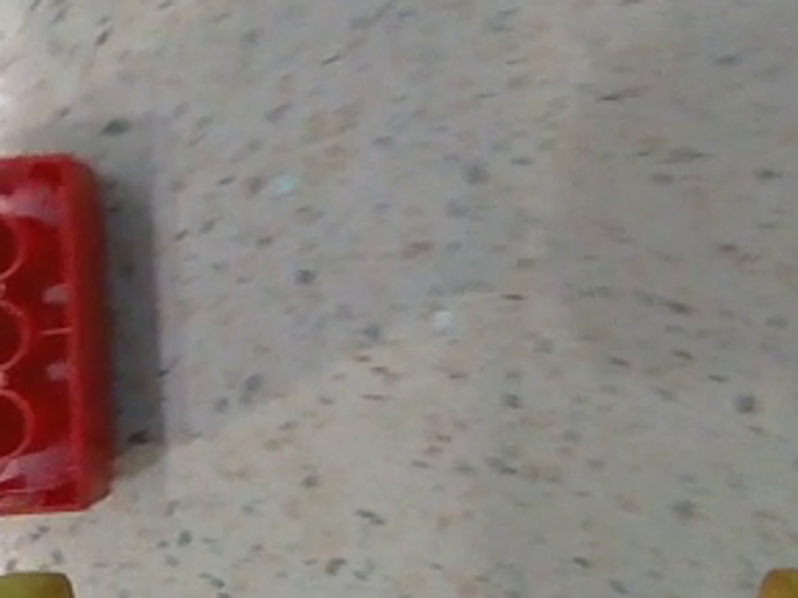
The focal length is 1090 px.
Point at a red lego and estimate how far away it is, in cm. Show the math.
Location: (1, 237)
Endpoints: (1, 160), (12, 513)
Apparent size = sqrt((12 - 1)^2 + (513 - 160)^2) = 353 px
Physical size: about 6.3 cm
Depth = focal length * physical size / apparent size = 1090 * 6.3 / 353 = 19.5 cm
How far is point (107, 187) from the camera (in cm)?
21.9
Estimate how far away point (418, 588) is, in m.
0.212
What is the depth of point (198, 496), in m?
0.213
